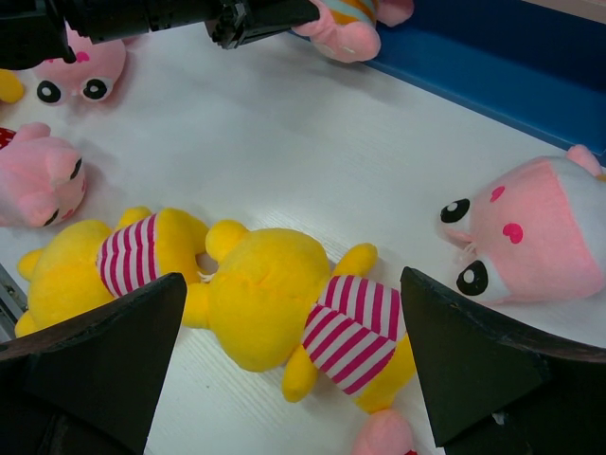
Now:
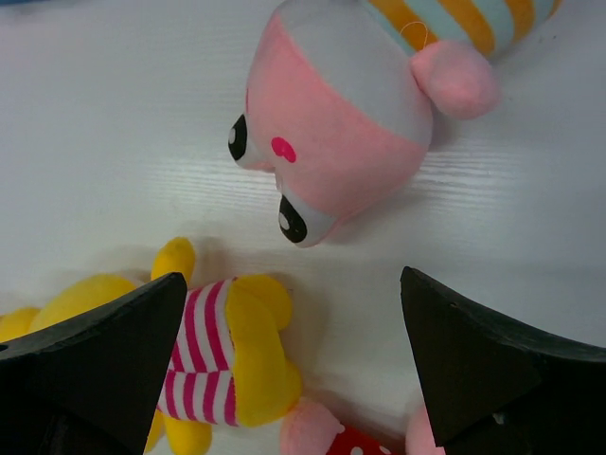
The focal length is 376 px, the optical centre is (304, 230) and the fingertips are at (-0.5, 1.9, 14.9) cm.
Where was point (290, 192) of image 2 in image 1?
[488, 260]
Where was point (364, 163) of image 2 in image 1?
[566, 269]
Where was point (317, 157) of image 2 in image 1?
[536, 249]
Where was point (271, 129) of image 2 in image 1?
[514, 217]
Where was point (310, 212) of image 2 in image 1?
[497, 280]
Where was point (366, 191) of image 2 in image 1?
[549, 288]
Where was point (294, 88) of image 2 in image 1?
[548, 204]
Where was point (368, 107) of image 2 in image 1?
[589, 240]
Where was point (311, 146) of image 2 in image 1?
[537, 240]
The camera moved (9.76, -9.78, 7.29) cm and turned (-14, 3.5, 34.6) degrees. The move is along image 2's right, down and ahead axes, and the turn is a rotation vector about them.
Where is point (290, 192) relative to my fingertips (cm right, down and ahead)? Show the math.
In image 1: (488, 260)
Lens distortion: small
Corrected for the turn = (488, 260) rotated by (14, -3.5, -34.6) degrees = (426, 67)
Parallax in x = 426 - 290 = 136 px
Pixels from centre = 426 - 304 = 122 px
Depth = (focal length · move right - pixels from centre · move ahead) / parallax = (376 · 9.76 - 122 · 7.29) / 136 = (3669.76 - 889.38) / 136 = 2780.38 / 136 = 20.4 cm
Right of the camera = (x - centre x) · depth / focal length = (290 - 304) · 20.4 / 376 = -0.8 cm
Down from the camera = (y - centre y) · depth / focal length = (192 - 230) · 20.4 / 376 = -2.1 cm
From the fingertips = (right, down, depth) - fingertips = (-0.8, -2.1, 20.4) - (-0.5, 1.9, 14.9) = (-0.3, -4.0, 5.5) cm
Would closing now pinch that exact spot? no
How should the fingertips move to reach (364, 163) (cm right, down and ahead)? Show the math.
In image 1: (566, 269)
Lens distortion: small
Corrected for the turn = (566, 269) rotated by (14, -3.5, -34.6) degrees = (496, 30)
Parallax in y = 30 - 163 = -133 px
Pixels from centre = 30 - 230 = -200 px
Depth = (focal length · move down - pixels from centre · move ahead) / parallax = (376 · (-9.78) - (-200) · 7.29) / (-133) = (-3677.28 - (-1458)) / (-133) = -2219.28 / (-133) = 16.7 cm
Right of the camera = (x - centre x) · depth / focal length = (364 - 304) · 16.7 / 376 = 2.7 cm
Down from the camera = (y - centre y) · depth / focal length = (163 - 230) · 16.7 / 376 = -3.0 cm
From the fingertips = (right, down, depth) - fingertips = (2.7, -3.0, 16.7) - (-0.5, 1.9, 14.9) = (3.2, -4.9, 1.8) cm
Would closing now pinch that exact spot? no
